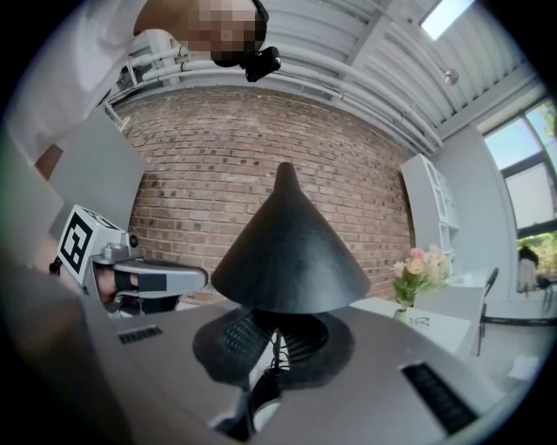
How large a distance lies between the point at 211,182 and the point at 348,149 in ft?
3.600

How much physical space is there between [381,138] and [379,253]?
4.547ft

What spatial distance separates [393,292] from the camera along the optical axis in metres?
0.792

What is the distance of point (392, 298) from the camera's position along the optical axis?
2.559 ft

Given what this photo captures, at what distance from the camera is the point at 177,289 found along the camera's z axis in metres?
0.118

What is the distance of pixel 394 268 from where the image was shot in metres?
0.299

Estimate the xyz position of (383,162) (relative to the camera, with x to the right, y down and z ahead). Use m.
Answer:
(1.052, -0.603, 1.069)

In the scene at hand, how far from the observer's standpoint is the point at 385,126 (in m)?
1.254

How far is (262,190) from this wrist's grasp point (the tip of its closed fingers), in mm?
670

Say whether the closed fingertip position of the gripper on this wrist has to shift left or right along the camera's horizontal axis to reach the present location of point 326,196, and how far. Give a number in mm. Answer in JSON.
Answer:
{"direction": "right", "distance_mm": 310}

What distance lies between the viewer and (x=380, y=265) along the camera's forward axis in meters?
0.809

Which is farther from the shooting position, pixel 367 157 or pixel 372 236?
pixel 367 157

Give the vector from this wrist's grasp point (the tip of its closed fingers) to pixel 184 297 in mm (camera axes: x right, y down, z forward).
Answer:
(-485, 336, 426)

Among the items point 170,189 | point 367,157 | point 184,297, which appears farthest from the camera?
point 367,157

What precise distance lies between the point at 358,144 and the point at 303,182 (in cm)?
79.4

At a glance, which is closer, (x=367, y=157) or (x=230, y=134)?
(x=230, y=134)

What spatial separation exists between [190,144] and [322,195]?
0.935 metres

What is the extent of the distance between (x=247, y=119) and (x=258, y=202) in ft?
2.220

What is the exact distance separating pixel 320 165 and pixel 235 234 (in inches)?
28.33

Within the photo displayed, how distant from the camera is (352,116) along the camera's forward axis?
1.157 meters

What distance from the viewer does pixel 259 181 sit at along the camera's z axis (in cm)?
73.7

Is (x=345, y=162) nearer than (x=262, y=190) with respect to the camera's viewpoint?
No

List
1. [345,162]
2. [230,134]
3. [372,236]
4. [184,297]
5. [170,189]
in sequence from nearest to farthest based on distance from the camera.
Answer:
[184,297] → [170,189] → [230,134] → [372,236] → [345,162]

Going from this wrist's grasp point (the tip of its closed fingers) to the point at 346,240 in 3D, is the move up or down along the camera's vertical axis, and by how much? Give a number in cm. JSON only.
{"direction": "down", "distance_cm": 6.4}

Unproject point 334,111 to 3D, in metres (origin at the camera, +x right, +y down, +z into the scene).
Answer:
(0.579, -1.170, 1.089)

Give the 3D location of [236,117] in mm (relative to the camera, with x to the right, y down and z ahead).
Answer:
(-326, -783, 807)

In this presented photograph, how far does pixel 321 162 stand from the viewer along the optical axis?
868 mm
